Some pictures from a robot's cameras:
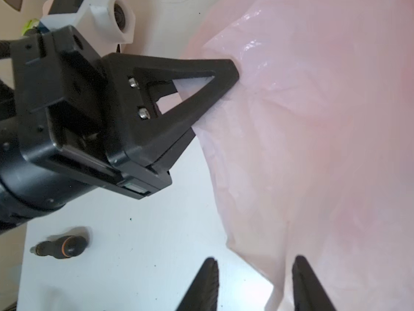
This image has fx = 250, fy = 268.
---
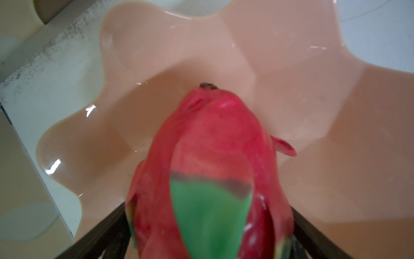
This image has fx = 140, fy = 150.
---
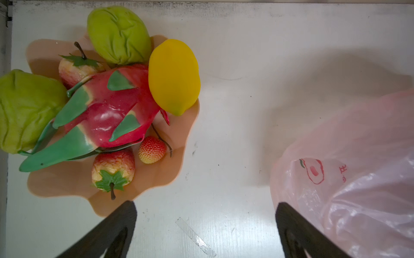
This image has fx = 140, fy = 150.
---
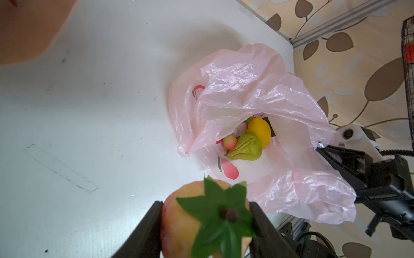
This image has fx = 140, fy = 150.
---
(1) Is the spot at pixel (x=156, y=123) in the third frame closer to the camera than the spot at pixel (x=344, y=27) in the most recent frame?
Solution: yes
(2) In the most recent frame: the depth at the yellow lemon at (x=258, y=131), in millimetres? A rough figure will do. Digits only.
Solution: 403
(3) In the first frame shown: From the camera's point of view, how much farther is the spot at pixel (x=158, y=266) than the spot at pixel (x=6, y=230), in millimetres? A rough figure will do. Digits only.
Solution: 254
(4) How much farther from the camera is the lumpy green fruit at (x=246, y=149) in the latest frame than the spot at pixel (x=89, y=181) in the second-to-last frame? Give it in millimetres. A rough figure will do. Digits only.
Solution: 156
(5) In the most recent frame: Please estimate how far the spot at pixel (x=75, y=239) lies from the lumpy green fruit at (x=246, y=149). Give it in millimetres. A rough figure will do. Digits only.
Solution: 340
